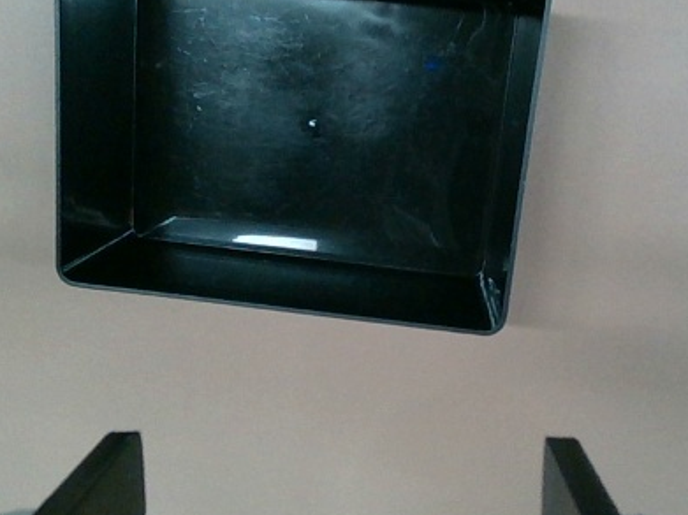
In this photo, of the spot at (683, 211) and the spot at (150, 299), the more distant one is the spot at (150, 299).
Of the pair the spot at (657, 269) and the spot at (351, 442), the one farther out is the spot at (351, 442).
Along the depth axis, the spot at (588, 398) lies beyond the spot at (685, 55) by 8.9 centimeters.
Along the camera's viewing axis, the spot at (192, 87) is 55.7 centimeters out.
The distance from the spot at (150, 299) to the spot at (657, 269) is 43.3 centimeters.
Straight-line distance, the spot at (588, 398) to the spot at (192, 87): 42.5 centimeters.
